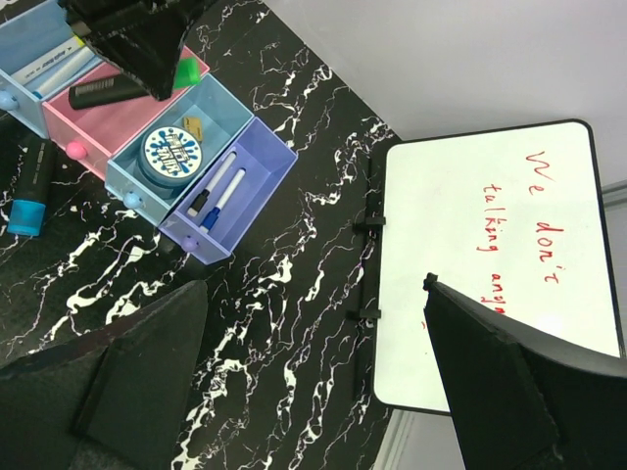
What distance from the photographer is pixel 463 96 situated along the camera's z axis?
0.598 metres

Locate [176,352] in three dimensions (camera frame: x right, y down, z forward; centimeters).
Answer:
(-4.4, 3.5, 11.8)

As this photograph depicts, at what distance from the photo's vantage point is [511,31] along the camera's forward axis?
494 mm

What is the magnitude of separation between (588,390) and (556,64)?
58.0 cm

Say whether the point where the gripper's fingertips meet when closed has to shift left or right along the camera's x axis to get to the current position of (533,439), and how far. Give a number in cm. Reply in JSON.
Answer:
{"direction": "right", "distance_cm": 4.4}

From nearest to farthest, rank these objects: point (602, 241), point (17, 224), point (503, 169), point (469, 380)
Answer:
point (469, 380) < point (17, 224) < point (602, 241) < point (503, 169)

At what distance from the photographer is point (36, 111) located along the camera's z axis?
14.46 inches

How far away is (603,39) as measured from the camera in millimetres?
456

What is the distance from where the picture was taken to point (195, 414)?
432mm

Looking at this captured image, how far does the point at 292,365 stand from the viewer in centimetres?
50.6

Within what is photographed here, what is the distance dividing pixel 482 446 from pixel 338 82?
2.150ft

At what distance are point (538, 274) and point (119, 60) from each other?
51.6 centimetres

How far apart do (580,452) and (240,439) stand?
457 millimetres

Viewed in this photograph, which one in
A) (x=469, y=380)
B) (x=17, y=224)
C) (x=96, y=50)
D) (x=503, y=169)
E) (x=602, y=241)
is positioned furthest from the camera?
(x=503, y=169)

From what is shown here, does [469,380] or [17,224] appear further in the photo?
[17,224]

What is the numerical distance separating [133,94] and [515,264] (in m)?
0.488

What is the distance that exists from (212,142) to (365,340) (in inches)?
14.10

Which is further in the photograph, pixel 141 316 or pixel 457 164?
pixel 457 164

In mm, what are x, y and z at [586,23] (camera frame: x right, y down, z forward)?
(320, -257, 452)

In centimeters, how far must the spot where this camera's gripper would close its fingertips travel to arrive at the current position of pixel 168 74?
22.2

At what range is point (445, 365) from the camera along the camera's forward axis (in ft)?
0.409

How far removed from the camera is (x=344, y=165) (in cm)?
62.9

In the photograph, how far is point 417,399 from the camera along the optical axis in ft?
1.660

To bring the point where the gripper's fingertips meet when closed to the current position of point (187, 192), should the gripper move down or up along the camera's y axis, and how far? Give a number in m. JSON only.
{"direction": "up", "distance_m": 0.071}

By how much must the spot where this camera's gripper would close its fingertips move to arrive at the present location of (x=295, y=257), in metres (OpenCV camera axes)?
(-0.029, 0.006, 0.395)

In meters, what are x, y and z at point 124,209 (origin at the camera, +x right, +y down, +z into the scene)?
(-0.223, -0.035, 0.442)

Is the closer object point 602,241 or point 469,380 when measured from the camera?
point 469,380
